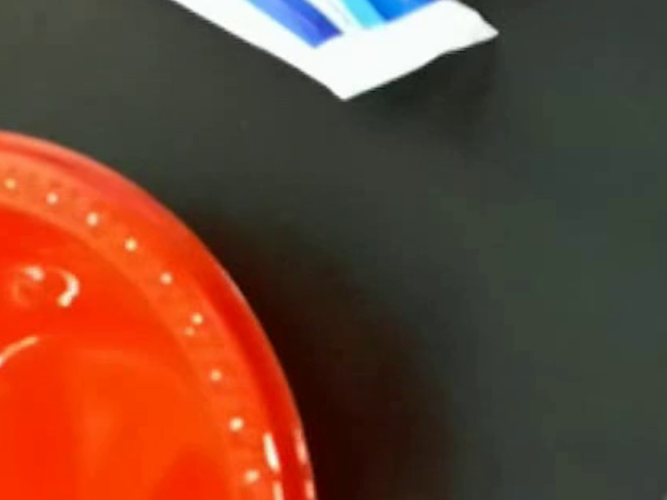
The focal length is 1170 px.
Estimate depth: the worktop seen at (577, 241). Give it in centimetres. Answer in a sentence.
The distance between the camera and the worktop seen at (577, 241) comes out to 26.4 cm.
Report the depth value at the spot at pixel (174, 497). Give it in centimetres. Tell me briefly.
The depth of the spot at pixel (174, 497) is 29.8 cm.
So how far is the spot at pixel (180, 15) from the worktop seen at (577, 241) in centimetres? Answer in a sentence.
From the spot at pixel (180, 15) to the worktop seen at (577, 241) it is 11.8 cm.
Which has the larger depth value, the spot at pixel (621, 285) or the spot at pixel (15, 475)? Answer in a sentence.
Of the spot at pixel (621, 285) and the spot at pixel (15, 475), the more distant from the viewpoint is the spot at pixel (15, 475).
